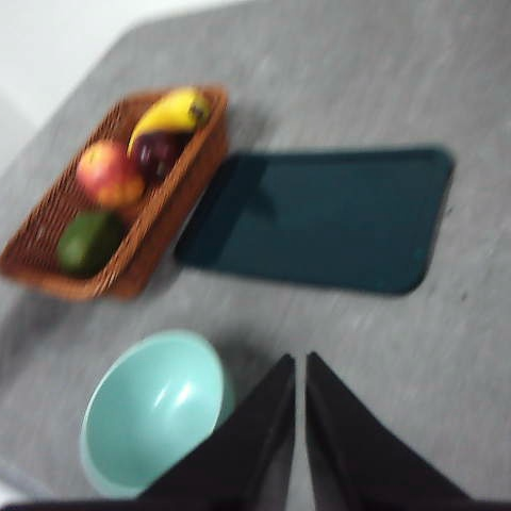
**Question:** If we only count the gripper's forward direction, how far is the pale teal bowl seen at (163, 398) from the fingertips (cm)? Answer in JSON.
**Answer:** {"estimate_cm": 23.0}

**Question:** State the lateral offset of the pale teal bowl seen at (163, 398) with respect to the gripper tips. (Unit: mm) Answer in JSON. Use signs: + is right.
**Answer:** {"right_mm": -114}

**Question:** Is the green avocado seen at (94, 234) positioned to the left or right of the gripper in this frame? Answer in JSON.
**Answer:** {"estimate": "left"}

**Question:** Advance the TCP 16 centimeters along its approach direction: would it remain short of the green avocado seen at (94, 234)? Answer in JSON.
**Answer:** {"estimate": true}

